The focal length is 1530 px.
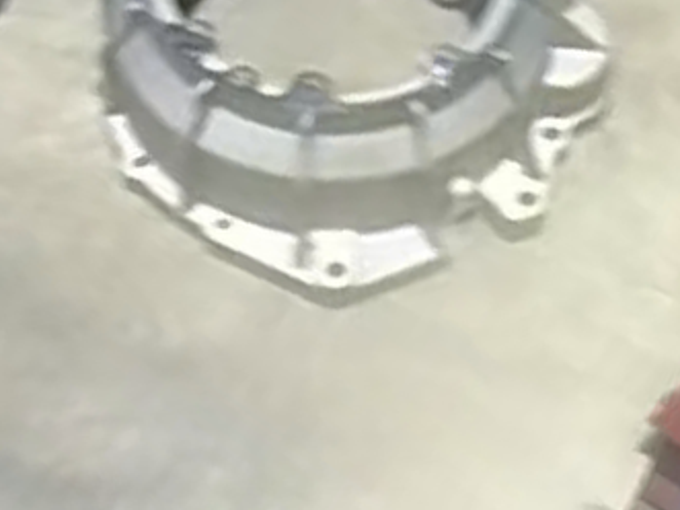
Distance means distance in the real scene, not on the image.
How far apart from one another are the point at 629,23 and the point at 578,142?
121mm

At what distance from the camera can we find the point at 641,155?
1.021 meters

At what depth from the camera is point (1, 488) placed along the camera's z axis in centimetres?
91.3

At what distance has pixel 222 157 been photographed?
3.068ft

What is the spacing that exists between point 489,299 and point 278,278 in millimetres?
135

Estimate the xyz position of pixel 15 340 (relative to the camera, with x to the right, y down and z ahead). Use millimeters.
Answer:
(-201, 53, 965)

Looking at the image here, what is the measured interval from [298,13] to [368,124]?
0.212 meters

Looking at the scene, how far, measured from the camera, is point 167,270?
3.228 feet

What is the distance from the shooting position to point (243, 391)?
3.089ft

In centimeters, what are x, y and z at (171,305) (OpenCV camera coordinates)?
(-10.5, 3.1, 97.0)

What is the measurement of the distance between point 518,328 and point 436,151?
0.408 feet

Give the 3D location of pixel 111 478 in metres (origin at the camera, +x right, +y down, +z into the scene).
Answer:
(-0.134, 0.131, 0.916)

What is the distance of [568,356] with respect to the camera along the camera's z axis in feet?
3.098

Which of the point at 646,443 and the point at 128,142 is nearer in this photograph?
the point at 646,443

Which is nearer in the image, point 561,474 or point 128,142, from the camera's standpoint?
point 561,474

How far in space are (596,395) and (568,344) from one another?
0.128ft

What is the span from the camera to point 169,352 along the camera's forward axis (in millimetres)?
954

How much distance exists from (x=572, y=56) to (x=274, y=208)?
22.0 centimetres

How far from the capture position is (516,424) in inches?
36.25

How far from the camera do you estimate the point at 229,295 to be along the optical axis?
97.0 centimetres
